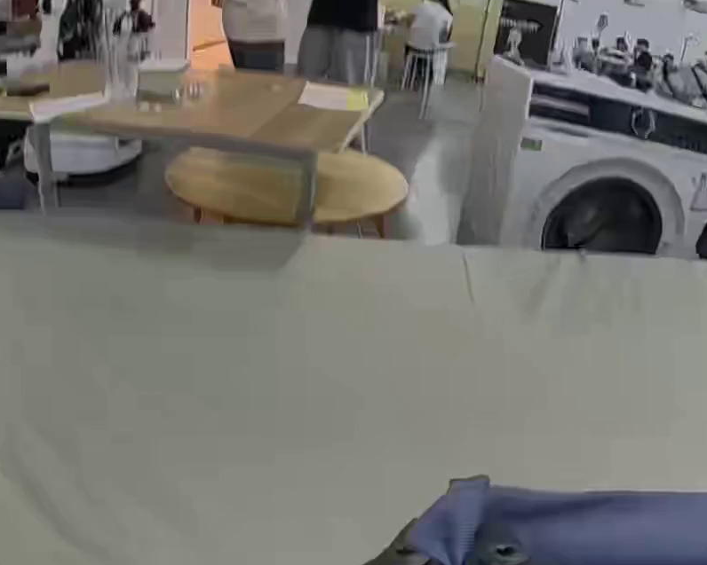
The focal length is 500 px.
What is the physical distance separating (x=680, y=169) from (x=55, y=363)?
133.5 cm

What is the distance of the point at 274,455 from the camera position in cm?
44.9

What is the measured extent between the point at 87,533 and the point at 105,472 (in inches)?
2.58

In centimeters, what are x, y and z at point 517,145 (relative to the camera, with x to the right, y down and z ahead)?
(36.8, -31.9, 109.2)

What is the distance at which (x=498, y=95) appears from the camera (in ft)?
4.139

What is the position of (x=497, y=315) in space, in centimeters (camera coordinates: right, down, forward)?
(20.1, 4.6, 68.6)

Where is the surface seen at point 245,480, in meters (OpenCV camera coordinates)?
(-0.099, 0.171, 0.420)

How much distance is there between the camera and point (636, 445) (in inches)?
18.34

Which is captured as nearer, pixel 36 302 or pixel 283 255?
pixel 36 302

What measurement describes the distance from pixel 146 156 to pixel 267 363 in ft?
8.789

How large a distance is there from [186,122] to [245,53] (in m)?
1.464

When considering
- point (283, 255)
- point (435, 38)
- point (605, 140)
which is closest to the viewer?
point (283, 255)

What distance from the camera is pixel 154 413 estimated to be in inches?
18.88

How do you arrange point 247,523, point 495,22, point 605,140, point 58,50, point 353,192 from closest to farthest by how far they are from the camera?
point 247,523
point 605,140
point 353,192
point 58,50
point 495,22

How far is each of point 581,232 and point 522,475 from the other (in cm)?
94.1

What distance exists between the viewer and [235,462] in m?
0.438

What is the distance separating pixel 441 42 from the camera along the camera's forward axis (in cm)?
547.2

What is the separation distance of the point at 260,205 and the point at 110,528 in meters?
1.050

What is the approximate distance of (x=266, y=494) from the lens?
40.9 cm

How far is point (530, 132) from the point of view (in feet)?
3.513

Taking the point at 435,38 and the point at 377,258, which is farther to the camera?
the point at 435,38

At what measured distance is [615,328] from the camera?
67.2 cm

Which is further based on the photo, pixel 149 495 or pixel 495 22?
pixel 495 22
